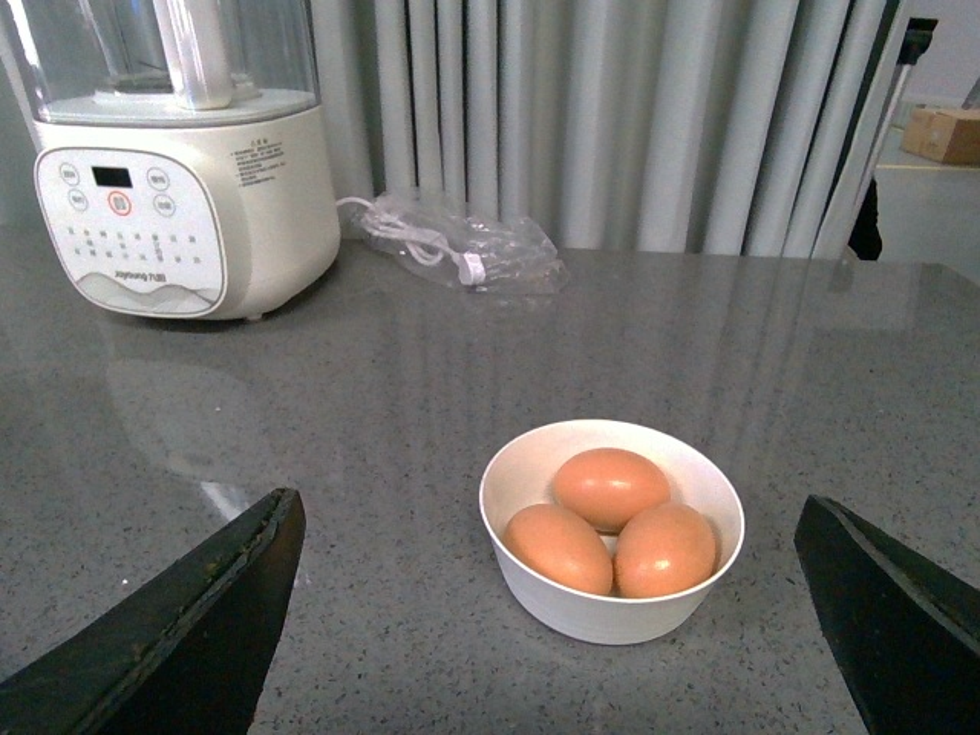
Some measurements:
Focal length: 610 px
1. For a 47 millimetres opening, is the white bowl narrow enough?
no
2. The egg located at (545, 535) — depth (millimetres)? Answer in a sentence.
It's 265 millimetres away.
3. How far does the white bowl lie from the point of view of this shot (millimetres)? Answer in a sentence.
It's 309 millimetres away.
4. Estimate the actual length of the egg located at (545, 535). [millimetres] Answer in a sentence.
That's around 51 millimetres.
